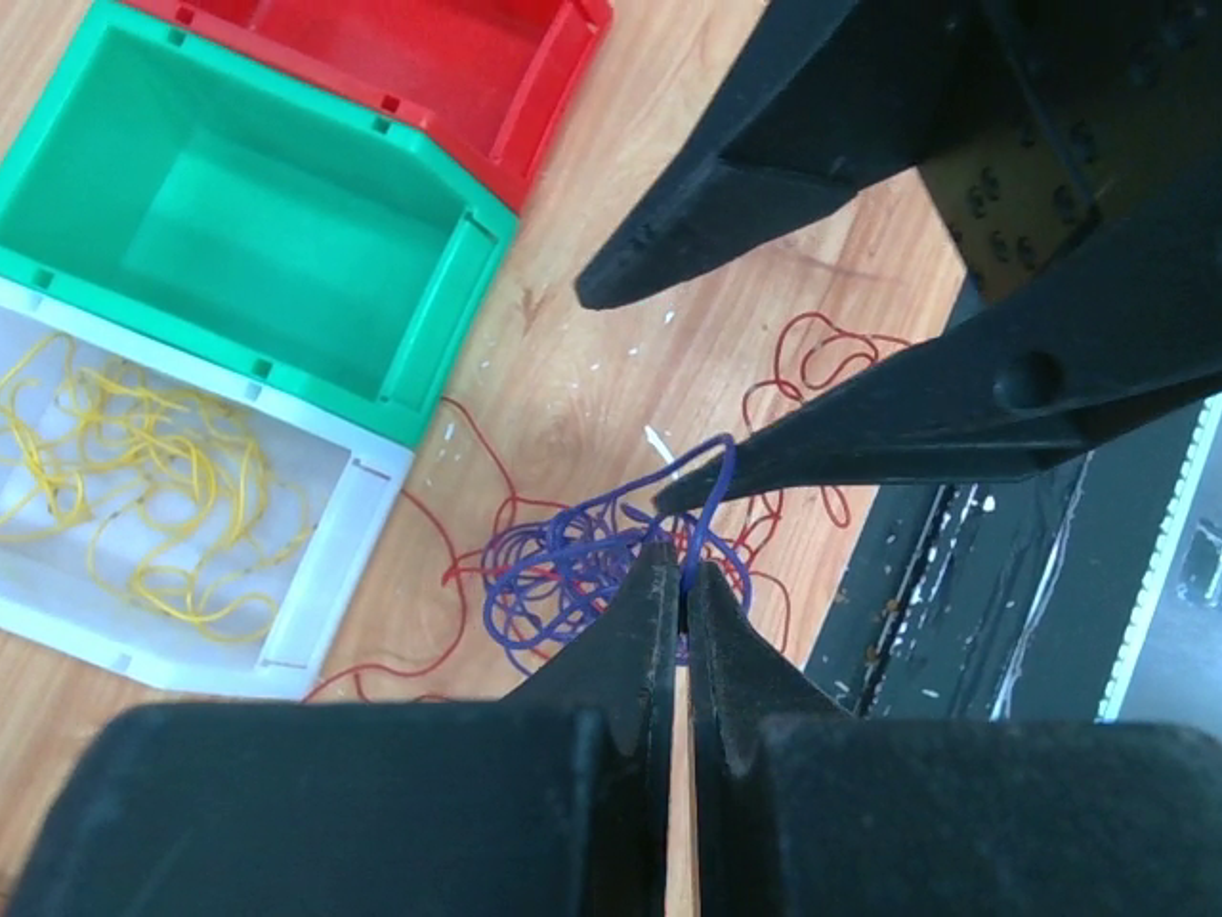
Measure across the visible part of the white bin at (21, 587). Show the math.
True size: about 11.9 cm
Opposite edges: (51, 646), (172, 349)
Apparent size = sqrt((172 - 51)^2 + (646 - 349)^2) = 321 px
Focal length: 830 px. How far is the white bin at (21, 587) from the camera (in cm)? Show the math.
Distance = focal length * true size / apparent size = 830 * 11.9 / 321 = 30.8 cm
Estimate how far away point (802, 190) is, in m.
0.160
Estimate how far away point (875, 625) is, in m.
0.431
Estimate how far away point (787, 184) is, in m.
0.155
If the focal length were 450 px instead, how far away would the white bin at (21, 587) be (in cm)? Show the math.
Distance = focal length * true size / apparent size = 450 * 11.9 / 321 = 16.7 cm
